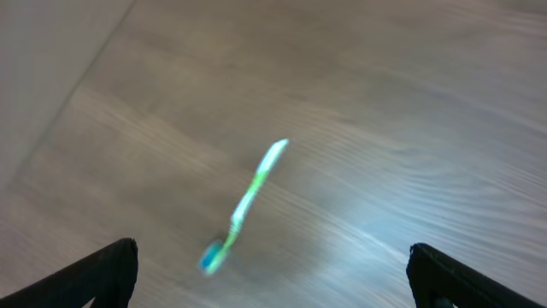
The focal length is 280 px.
Is the green toothbrush at pixel 215,253 less than 0.5 m from where the fingers end?
Answer:
yep
